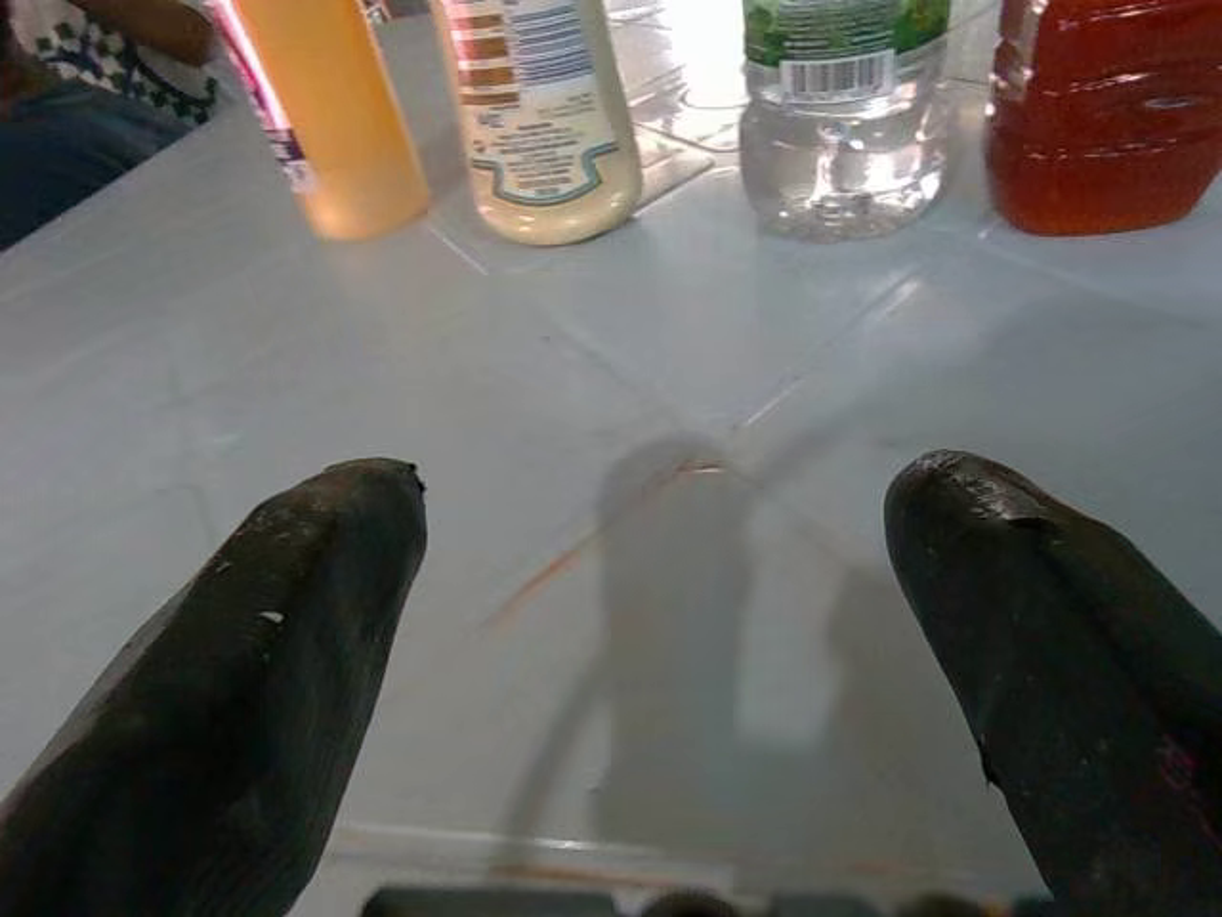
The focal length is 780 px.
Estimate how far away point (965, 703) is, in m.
0.085
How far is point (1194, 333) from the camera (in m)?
0.184
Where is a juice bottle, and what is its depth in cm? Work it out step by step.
Position in the image: (308, 58)
Edges: (266, 130), (387, 77)
Size in the image = √((387 − 266)² + (130 − 77)²) = 132 px
Real size ≈ 4.9 cm
Depth = focal length × real size ÷ size in the image = 780 × 4.9 ÷ 132 = 29.0 cm
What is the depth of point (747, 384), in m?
0.199
